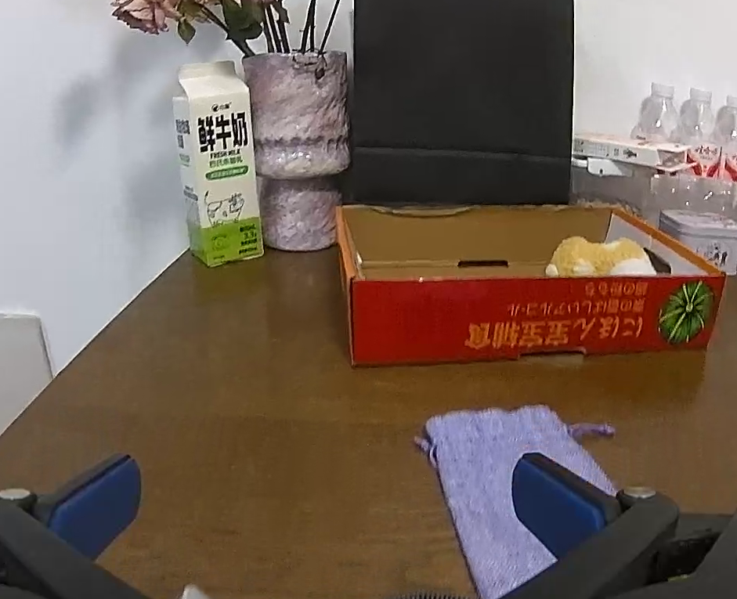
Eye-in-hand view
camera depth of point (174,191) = 31.7 inches
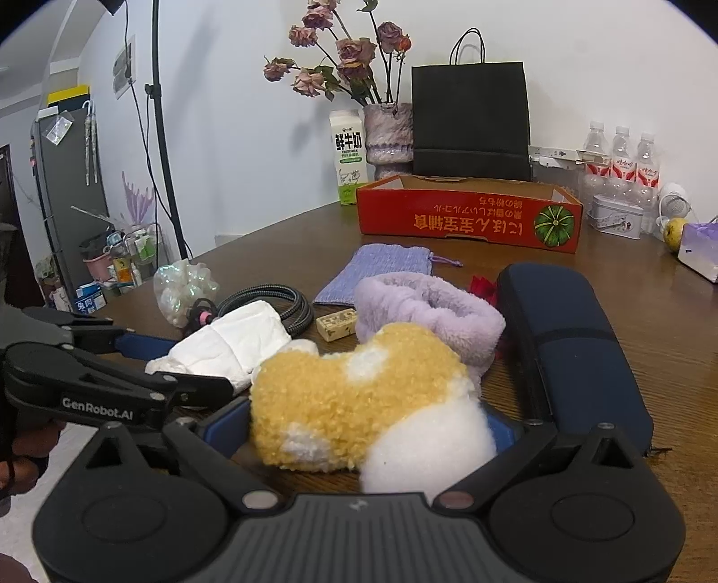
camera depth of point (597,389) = 5.1 inches
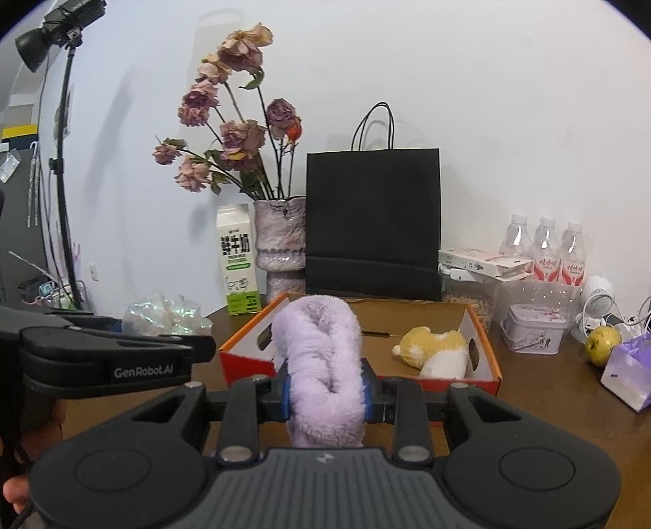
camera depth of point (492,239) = 20.8 inches
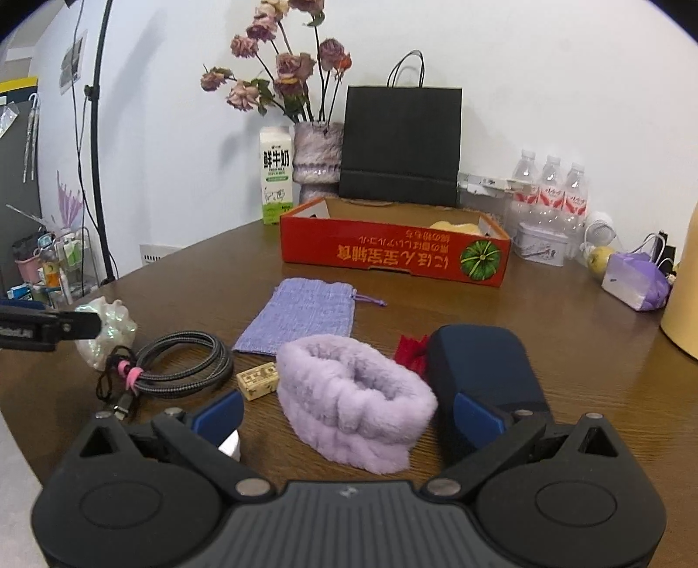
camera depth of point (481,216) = 22.4 inches
